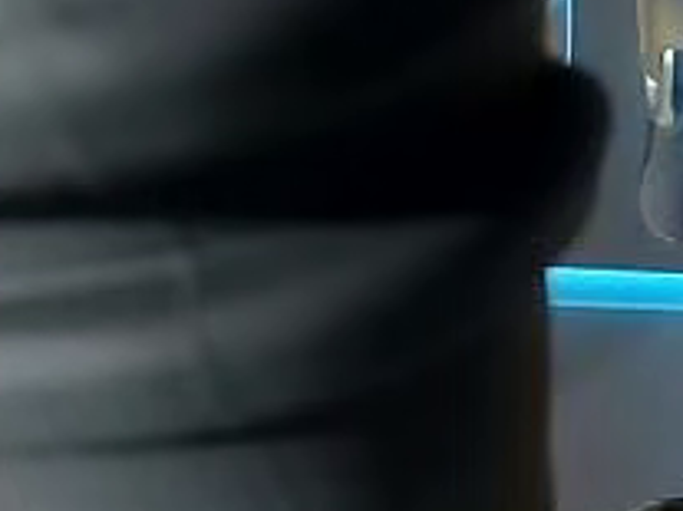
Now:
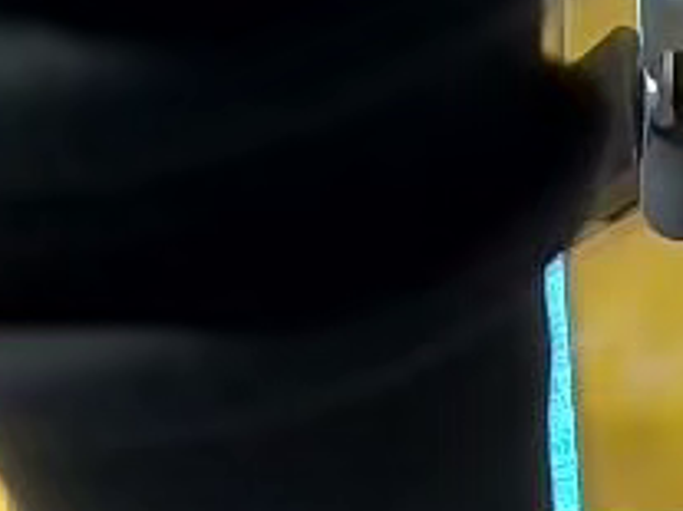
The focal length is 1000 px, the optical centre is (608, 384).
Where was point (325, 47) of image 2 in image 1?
on the gripper
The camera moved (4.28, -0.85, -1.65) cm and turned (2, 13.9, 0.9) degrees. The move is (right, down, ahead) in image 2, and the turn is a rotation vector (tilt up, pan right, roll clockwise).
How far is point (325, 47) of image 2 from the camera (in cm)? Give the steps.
Match in image 1: it moves with the camera, so can't triangulate
Depth by eye ≈ 5.1 cm
